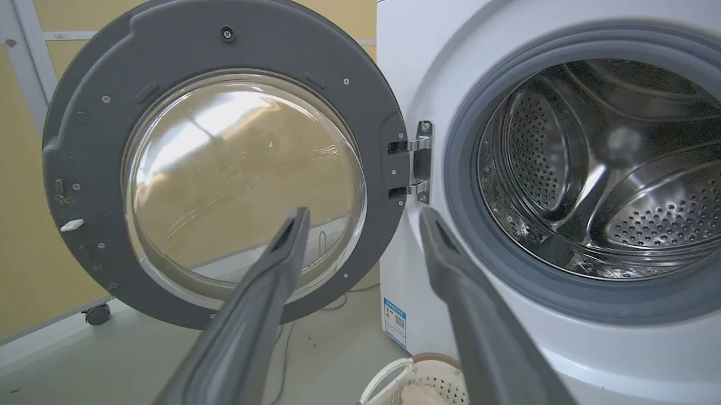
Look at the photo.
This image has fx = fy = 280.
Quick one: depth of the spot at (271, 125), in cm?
33.0
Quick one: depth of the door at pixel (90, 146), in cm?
28.9
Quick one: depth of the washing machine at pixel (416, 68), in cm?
40.8
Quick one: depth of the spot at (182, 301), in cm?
38.1
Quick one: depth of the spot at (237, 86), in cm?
31.4
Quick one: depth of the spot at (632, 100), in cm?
49.8
